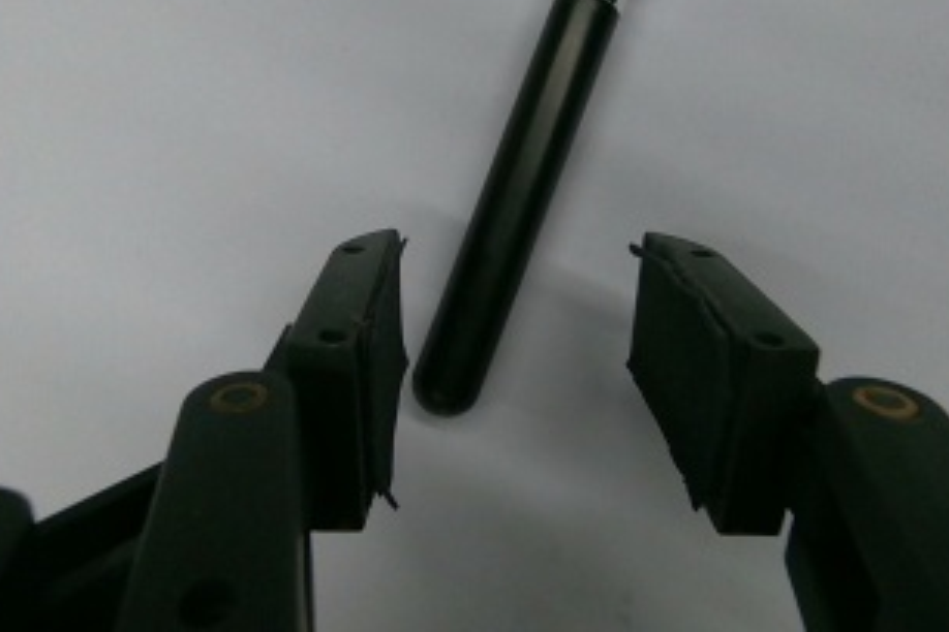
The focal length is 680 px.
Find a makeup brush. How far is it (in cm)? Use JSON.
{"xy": [510, 221], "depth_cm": 11.2}
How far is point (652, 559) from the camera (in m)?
0.115
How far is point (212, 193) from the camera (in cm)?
12.6
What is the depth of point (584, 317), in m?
0.120
